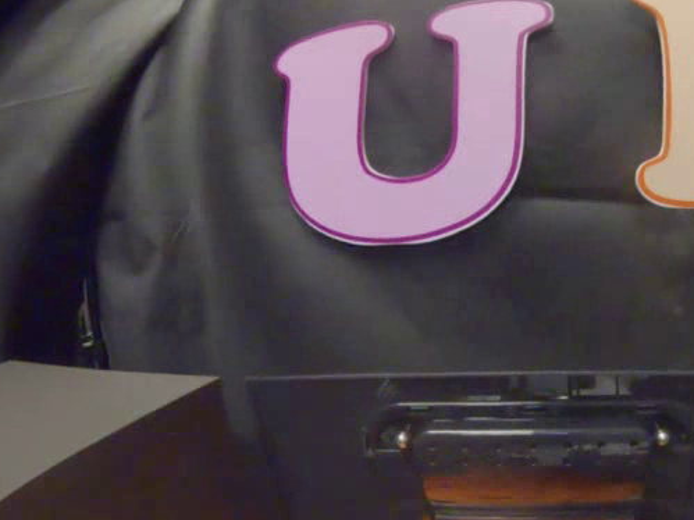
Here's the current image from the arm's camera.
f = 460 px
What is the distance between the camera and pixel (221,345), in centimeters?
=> About 56.0 cm from the camera.
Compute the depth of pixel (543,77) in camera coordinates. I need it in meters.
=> The depth is 0.376 m.
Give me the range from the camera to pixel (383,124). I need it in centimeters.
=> Its depth is about 45.3 cm.
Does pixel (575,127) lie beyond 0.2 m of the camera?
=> yes
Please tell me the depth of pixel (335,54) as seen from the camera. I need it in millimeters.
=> Depth: 482 mm.
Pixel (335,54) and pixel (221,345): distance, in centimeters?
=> I'd say 40.2 cm.
